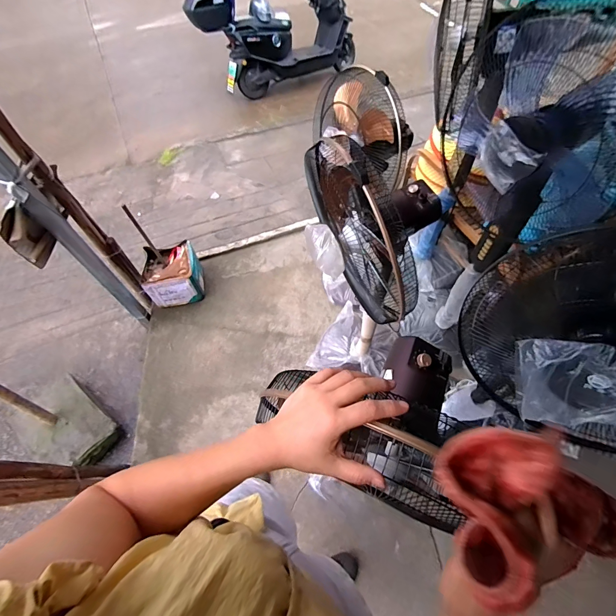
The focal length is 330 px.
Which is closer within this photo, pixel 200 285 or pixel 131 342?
pixel 200 285

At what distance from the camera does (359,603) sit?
61.3 centimetres

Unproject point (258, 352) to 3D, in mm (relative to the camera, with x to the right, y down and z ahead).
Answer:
(-234, 210, 1547)

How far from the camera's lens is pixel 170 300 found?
1.60m

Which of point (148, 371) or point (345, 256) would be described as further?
point (148, 371)

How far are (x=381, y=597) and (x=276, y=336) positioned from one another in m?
1.04

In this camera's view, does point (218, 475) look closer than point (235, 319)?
Yes

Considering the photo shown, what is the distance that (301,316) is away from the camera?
163.8 cm

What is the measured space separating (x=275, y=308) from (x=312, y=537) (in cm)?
96.7

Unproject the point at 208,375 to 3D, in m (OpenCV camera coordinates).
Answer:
(-0.439, 0.297, 1.456)

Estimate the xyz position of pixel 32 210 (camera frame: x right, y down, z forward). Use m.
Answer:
(-0.884, -0.314, 1.061)

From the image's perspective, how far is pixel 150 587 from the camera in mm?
223

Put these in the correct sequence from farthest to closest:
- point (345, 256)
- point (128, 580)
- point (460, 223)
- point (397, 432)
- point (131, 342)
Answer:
point (131, 342)
point (460, 223)
point (345, 256)
point (397, 432)
point (128, 580)

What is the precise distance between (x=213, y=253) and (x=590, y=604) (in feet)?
6.61

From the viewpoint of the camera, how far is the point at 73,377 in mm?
1662

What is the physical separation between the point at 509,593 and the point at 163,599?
0.22 metres

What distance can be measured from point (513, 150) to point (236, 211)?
7.542 ft

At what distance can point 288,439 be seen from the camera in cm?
33.6

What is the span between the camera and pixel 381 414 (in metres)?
0.33

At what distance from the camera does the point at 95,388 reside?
1.72m

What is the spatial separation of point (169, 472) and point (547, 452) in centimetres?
34.1

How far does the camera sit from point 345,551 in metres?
1.16

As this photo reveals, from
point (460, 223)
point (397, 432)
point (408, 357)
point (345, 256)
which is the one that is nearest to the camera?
point (397, 432)
